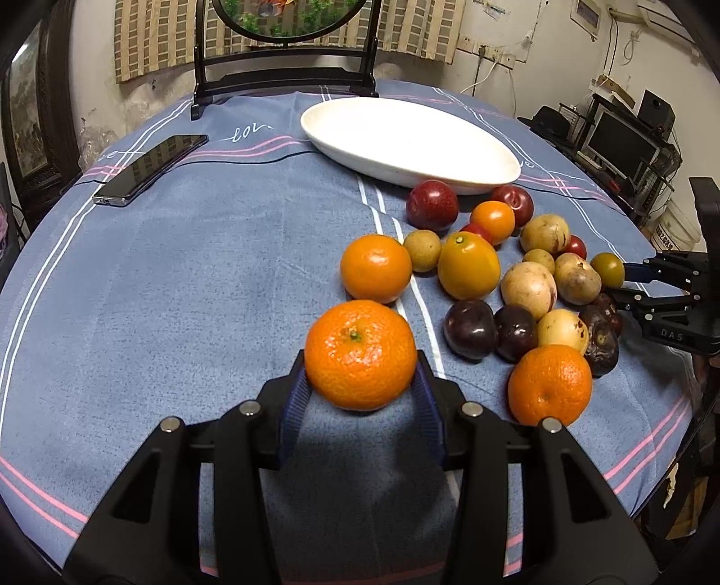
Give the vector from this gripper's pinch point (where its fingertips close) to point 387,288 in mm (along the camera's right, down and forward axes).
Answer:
(14, -33, 2)

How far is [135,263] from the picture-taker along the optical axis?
147 millimetres

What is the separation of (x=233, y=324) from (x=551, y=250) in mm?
223

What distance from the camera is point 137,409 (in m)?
0.091

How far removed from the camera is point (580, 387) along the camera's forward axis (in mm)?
87

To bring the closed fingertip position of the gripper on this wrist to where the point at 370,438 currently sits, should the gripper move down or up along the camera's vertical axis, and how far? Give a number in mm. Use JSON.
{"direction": "down", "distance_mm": 29}

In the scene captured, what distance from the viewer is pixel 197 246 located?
0.162m

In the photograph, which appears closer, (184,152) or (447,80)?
(184,152)

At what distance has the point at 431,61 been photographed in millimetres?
893

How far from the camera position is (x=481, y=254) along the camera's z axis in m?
0.139

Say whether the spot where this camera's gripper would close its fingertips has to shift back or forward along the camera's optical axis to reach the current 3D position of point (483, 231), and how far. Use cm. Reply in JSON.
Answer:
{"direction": "forward", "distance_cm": 4.4}

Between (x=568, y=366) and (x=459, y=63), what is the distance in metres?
1.368

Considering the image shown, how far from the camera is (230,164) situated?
0.236 m

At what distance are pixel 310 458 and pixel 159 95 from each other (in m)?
1.410

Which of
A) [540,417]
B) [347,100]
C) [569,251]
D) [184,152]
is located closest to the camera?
[540,417]

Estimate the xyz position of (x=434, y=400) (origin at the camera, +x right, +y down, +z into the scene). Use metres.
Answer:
(0.024, 0.037, 0.082)

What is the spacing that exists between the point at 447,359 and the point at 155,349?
0.153m

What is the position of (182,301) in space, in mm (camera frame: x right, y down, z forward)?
(-101, 9, 134)

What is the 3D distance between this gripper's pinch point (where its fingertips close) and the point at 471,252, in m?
0.080

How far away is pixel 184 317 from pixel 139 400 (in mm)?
53

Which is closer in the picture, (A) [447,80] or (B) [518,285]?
(B) [518,285]

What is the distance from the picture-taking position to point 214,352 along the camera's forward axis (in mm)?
119

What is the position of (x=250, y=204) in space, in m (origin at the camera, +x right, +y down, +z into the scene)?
(-0.084, -0.063, 0.195)

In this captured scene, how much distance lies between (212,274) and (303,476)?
0.122 m

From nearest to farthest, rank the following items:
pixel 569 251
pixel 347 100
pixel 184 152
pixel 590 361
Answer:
pixel 590 361
pixel 569 251
pixel 184 152
pixel 347 100

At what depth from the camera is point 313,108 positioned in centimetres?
28.1

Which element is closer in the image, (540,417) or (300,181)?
(540,417)
